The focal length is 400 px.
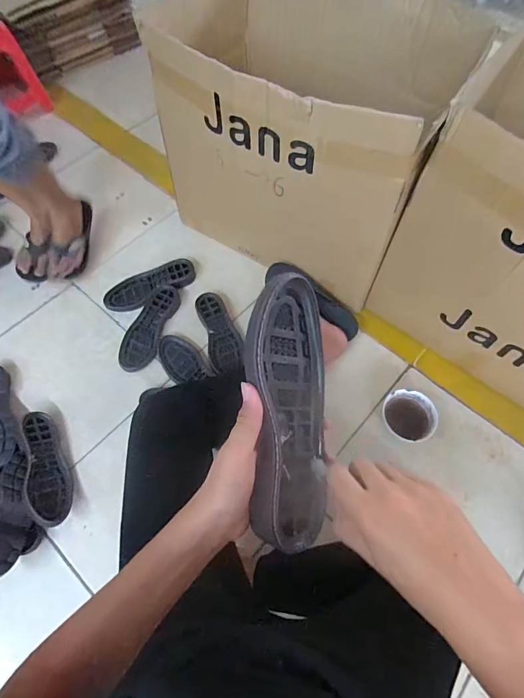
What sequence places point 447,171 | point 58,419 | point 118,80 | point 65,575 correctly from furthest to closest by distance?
point 118,80, point 58,419, point 65,575, point 447,171

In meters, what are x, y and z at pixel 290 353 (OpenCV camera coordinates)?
(0.027, 0.005, 0.382)

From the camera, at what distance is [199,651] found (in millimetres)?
457

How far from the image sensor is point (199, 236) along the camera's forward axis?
45.55 inches

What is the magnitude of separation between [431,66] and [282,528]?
3.173 feet

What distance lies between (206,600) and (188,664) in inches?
2.43

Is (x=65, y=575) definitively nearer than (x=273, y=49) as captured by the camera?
Yes

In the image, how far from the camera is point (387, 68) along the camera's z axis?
0.93m

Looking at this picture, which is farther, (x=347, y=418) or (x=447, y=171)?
(x=347, y=418)

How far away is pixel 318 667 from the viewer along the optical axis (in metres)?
0.48

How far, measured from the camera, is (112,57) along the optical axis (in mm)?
1628

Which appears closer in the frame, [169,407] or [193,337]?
[169,407]

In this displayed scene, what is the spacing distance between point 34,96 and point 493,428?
1.75 metres

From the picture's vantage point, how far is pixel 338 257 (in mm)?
949

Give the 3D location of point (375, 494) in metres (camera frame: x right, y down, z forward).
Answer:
(0.083, 0.107, 0.297)

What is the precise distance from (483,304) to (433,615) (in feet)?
2.09

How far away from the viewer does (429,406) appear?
87.0 cm

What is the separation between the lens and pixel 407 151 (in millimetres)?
640

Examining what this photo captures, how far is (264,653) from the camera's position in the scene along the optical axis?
48.0 centimetres

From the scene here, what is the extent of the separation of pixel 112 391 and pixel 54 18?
4.521 feet

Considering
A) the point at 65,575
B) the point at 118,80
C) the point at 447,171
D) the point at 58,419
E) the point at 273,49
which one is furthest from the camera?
the point at 118,80

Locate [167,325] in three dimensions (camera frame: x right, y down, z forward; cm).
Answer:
(-23.8, -6.0, 102.2)

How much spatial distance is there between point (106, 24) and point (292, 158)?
4.538 feet
